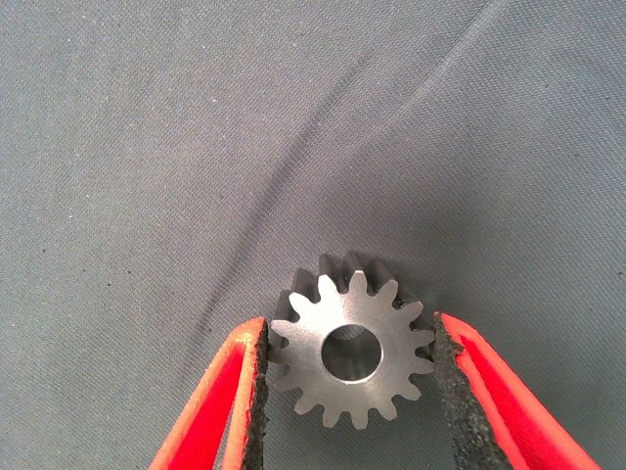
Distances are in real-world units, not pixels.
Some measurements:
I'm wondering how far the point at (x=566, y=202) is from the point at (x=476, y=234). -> 0.03 metres
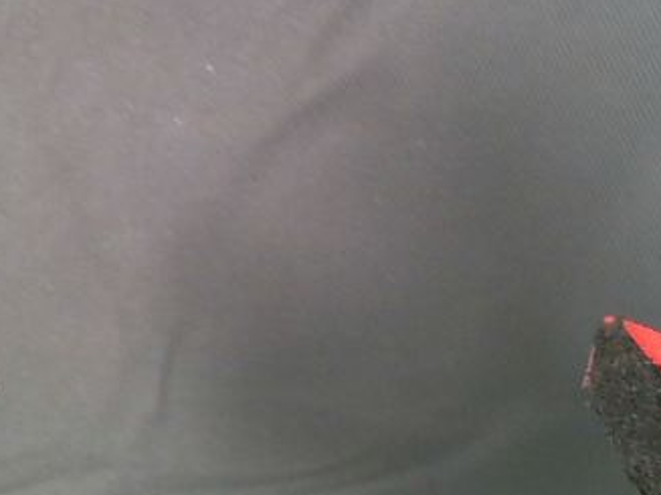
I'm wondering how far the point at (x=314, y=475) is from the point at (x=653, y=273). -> 0.10 metres
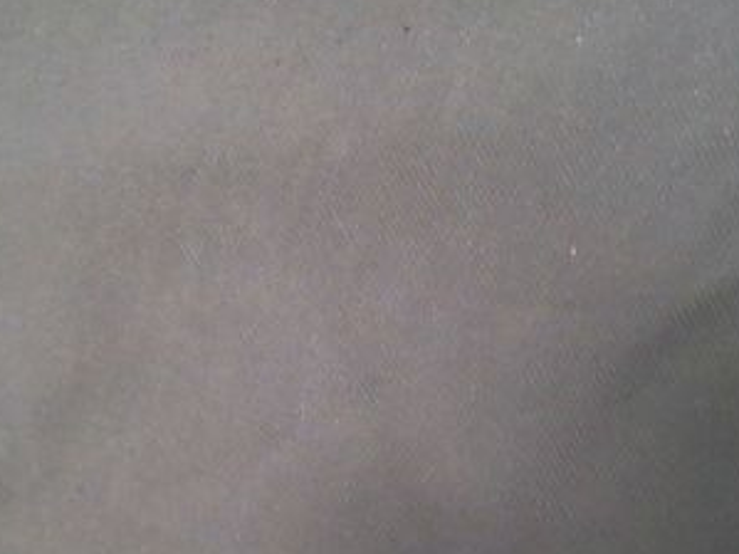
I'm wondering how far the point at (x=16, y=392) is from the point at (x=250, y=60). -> 0.08 metres
